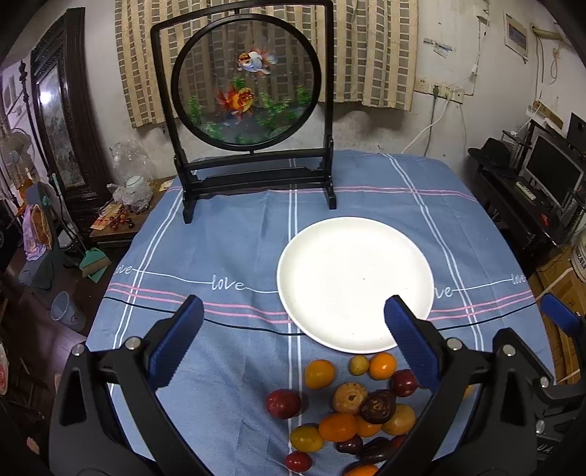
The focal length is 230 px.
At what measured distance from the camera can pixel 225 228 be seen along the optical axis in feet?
1.510

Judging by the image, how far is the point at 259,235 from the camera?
0.439 m

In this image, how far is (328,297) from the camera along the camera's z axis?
1.103 feet

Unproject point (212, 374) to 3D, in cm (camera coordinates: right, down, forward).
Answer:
(-11.2, 19.8, 25.4)

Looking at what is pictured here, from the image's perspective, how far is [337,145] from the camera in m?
1.132

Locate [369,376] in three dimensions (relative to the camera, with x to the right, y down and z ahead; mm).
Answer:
(105, 197, 247)

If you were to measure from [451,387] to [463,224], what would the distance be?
52.3cm

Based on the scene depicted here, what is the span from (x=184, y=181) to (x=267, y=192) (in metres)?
0.205

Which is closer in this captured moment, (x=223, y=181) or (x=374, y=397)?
(x=374, y=397)

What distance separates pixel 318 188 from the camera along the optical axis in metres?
0.559

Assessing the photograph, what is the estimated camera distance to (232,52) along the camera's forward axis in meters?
0.310

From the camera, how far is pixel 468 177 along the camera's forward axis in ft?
3.764

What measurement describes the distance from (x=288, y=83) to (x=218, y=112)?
0.152 meters

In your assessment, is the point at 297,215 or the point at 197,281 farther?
the point at 297,215

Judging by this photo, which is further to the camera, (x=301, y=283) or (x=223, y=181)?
(x=223, y=181)

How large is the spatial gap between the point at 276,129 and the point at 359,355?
438 mm

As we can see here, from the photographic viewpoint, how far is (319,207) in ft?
1.663

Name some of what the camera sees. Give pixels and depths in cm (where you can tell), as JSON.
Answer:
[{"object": "small yellow fruit", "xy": [468, 391]}, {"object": "white plate", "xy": [352, 238], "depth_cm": 41.3}]
